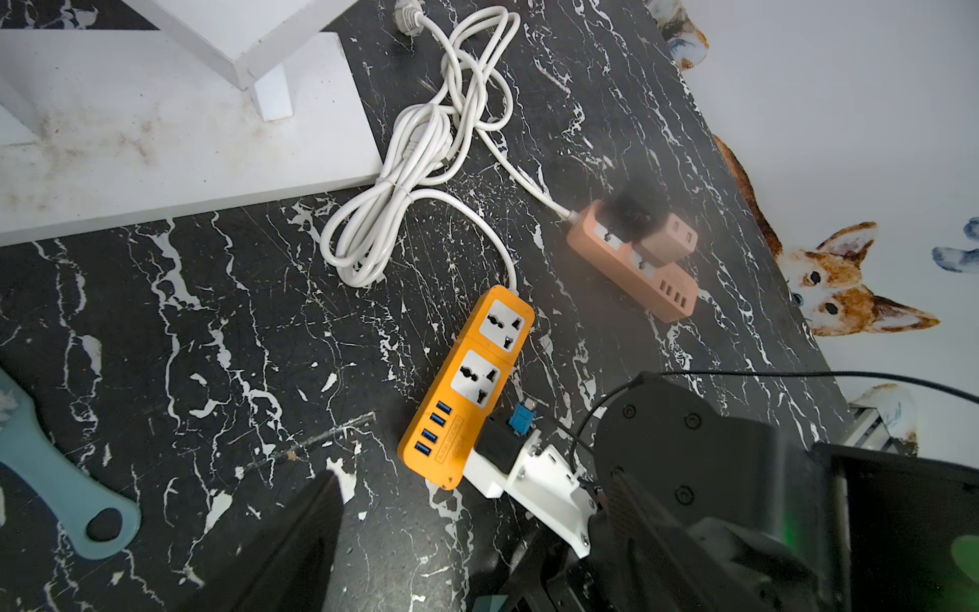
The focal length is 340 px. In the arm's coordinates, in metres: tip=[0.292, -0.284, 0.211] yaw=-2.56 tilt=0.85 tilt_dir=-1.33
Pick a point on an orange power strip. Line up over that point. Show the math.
Orange power strip: pixel (436, 444)
Spot straight below the gripper: (391, 447)
Gap right in the picture ~ 0.028 m
Gap up in the picture ~ 0.003 m
Picture right, in the arm's axes = (cos(yaw), sin(yaw)) = (cos(-2.56), sin(-2.56)) = (-0.836, -0.549)
Picture up, in the arm's axes = (-sin(yaw), cos(yaw)) = (0.549, -0.836)
Move = gap right * picture right + gap up * picture up = 0.028 * (-0.836, -0.549) + 0.003 * (0.549, -0.836) = (-0.022, -0.018) m
Target = tip + move = (0.292, -0.284) + (-0.022, -0.018) = (0.270, -0.302) m
Length of the move = sqrt((-0.022)**2 + (-0.018)**2) = 0.028 m
Lined up before the move (within 0.02 m)? 0.028 >= 0.02, so no
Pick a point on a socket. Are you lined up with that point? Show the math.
Socket: pixel (661, 287)
Spot straight below the gripper: (391, 447)
Gap right in the picture ~ 0.271 m
Gap up in the picture ~ 0.146 m
Picture right, in the arm's axes = (cos(yaw), sin(yaw)) = (cos(-2.56), sin(-2.56)) = (-0.836, -0.549)
Picture up, in the arm's axes = (-sin(yaw), cos(yaw)) = (0.549, -0.836)
Move = gap right * picture right + gap up * picture up = 0.271 * (-0.836, -0.549) + 0.146 * (0.549, -0.836) = (-0.146, -0.271) m
Target = tip + move = (0.292, -0.284) + (-0.146, -0.271) = (0.146, -0.555) m
Length of the move = sqrt((-0.146)**2 + (-0.271)**2) = 0.308 m
Lined up (within 0.02 m)? 0.308 >= 0.02, so no
